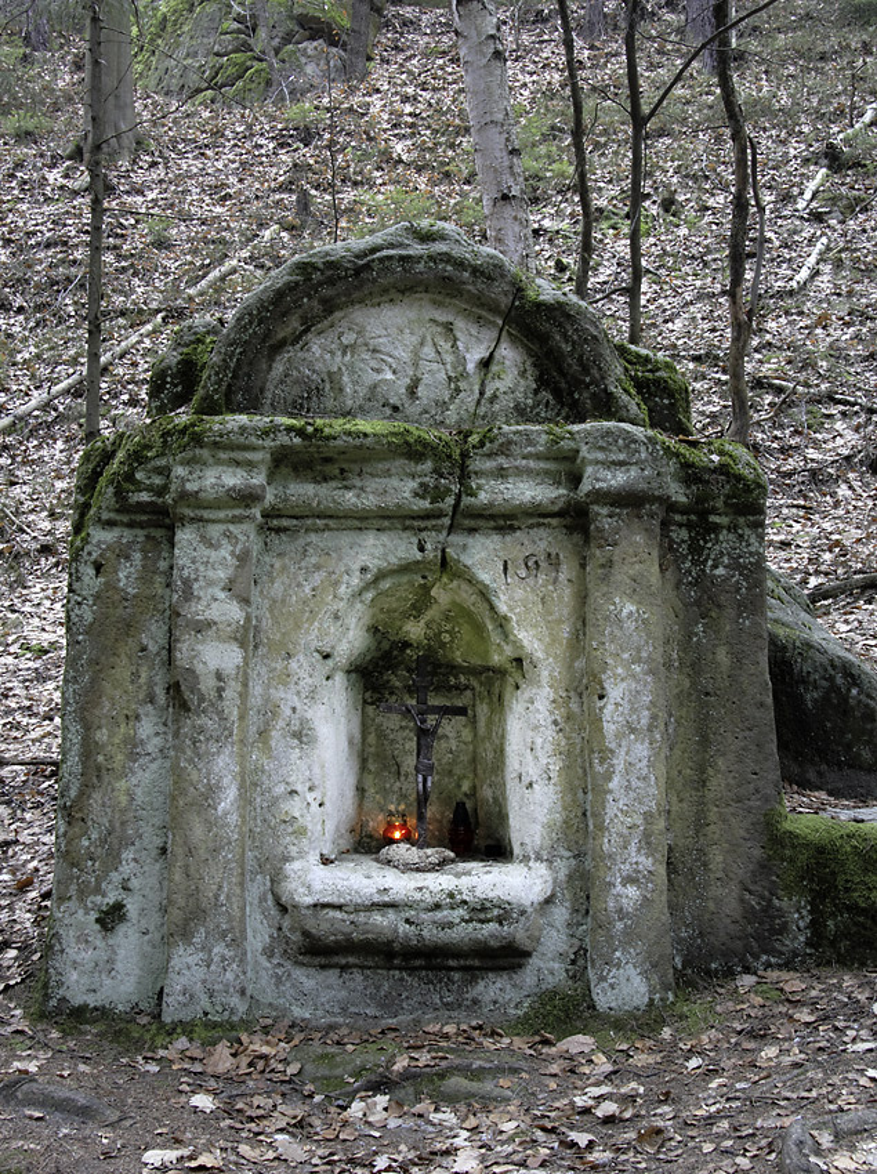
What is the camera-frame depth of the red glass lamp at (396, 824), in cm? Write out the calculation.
Edge pixels: (398, 808), (398, 843)
Actual size across the line of sight ≈ 17.3 cm
Size in pixels = 843 − 808 = 35 px
Focal length ≈ 960 px
Depth = focal length × actual size / size in pixels = 960 × 17.3 / 35 = 474.5 cm
